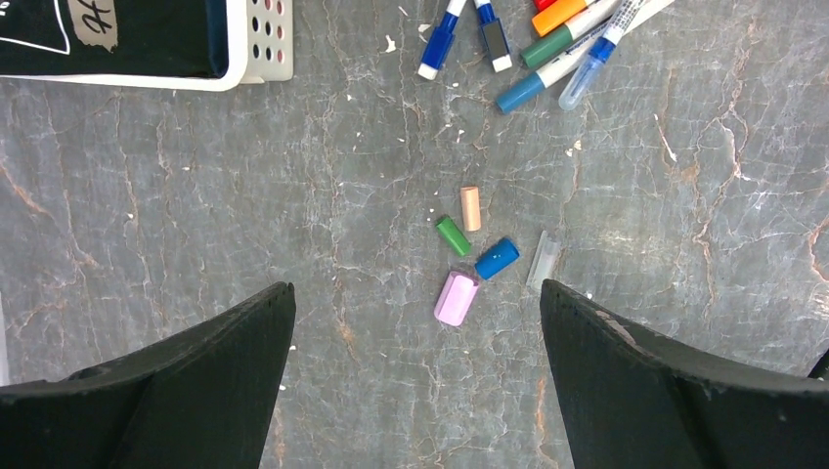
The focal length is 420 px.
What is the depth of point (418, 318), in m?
0.345
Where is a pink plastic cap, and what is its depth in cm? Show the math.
Pixel: (458, 292)
Endpoints: (441, 293), (469, 305)
Size in the image = sqrt((469 - 441)^2 + (305 - 293)^2) = 30 px
True size ≈ 2.4 cm
Depth = focal length * true size / size in the image = 420 * 2.4 / 30 = 33.6 cm
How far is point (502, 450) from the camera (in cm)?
36.8
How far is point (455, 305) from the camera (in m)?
0.316
